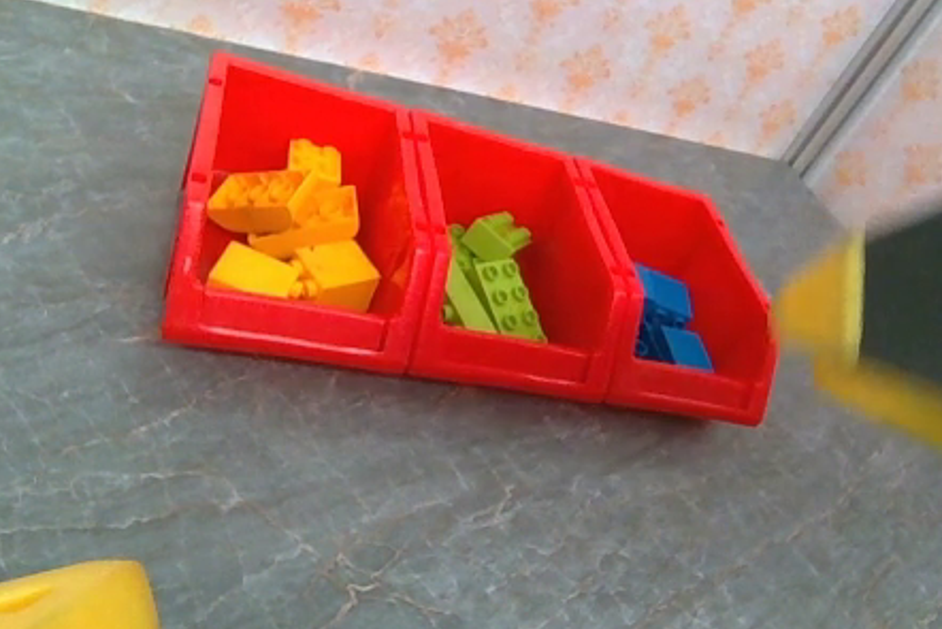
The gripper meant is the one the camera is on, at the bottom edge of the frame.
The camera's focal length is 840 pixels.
Q1. In which direction and by how much should the end effector translate sideways to align with the bright red three-bin plastic tray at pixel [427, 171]? Reply in plain English.
A1. Seen from the wrist camera, the bright red three-bin plastic tray is offset from the fingertips by 7.7 centimetres left.

Q2. With 60 centimetres more along my pointing direction, would I still be short of the bright red three-bin plastic tray? Write 1 for yes and 0 for no.
A2. 0

